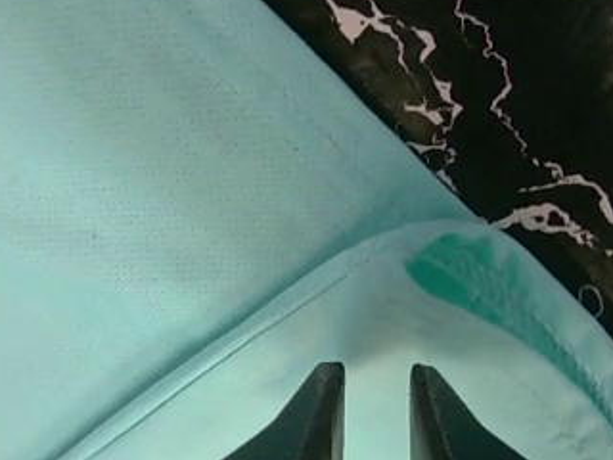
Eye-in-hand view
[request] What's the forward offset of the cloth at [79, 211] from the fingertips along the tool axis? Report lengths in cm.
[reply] Roughly 3.8 cm
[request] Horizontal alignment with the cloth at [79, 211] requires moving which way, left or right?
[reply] Left
